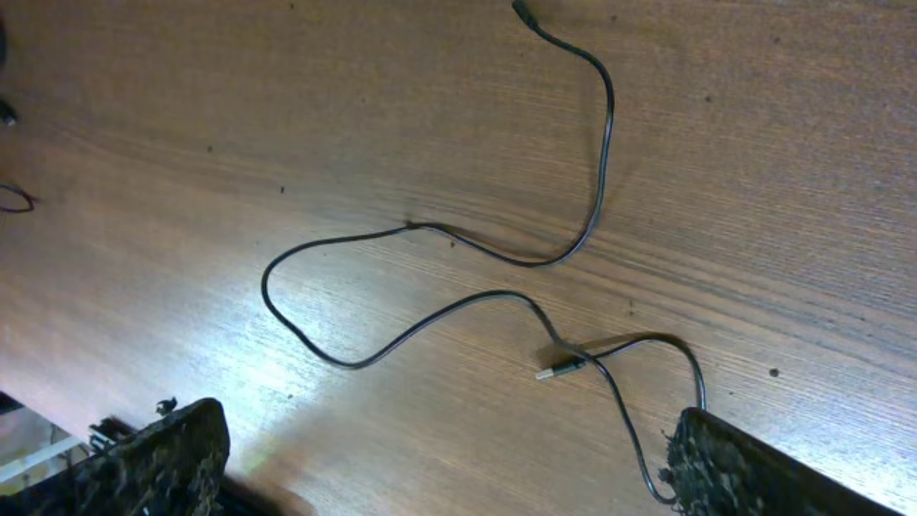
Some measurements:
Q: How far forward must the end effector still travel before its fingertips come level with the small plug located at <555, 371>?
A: 18.2 cm
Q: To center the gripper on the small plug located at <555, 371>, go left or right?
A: right
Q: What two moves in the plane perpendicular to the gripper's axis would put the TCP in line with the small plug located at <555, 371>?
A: right 6.7 cm, down 12.9 cm
